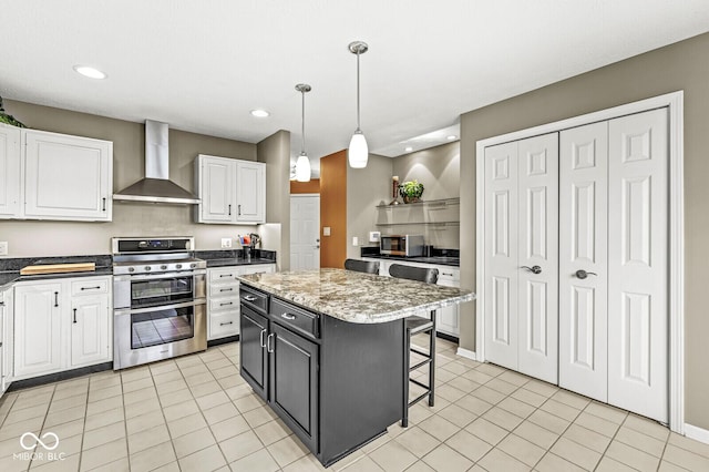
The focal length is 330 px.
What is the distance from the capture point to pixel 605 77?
243 cm

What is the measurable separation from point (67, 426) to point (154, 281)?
1.33 m

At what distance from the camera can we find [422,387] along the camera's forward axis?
2449 mm

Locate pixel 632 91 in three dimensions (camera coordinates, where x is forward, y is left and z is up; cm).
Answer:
(231, -194, 101)

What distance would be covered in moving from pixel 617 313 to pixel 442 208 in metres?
2.48

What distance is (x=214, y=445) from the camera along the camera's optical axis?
1.98 metres

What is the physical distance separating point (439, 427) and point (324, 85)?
2.69 meters

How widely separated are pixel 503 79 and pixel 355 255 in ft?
10.1

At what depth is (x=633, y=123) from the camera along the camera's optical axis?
2289mm

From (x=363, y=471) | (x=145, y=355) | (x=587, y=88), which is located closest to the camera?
(x=363, y=471)

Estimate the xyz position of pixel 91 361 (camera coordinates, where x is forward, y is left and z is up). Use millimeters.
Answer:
(2965, 2352, -1124)

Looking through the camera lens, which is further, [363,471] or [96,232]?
[96,232]

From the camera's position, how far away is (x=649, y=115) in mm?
2221

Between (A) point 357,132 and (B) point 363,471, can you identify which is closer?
(B) point 363,471

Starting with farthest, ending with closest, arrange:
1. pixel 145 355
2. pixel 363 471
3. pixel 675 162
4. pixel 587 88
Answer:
pixel 145 355 → pixel 587 88 → pixel 675 162 → pixel 363 471

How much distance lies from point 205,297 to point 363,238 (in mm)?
2427

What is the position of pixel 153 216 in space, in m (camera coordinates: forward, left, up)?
(3.80, 2.31, 0.22)

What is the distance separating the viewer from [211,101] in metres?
3.09

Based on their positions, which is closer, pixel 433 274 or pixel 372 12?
pixel 372 12

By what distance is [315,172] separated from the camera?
6605mm

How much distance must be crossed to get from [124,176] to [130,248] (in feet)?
2.59

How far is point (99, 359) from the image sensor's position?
3.00 metres

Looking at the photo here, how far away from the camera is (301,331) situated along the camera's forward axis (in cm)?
184
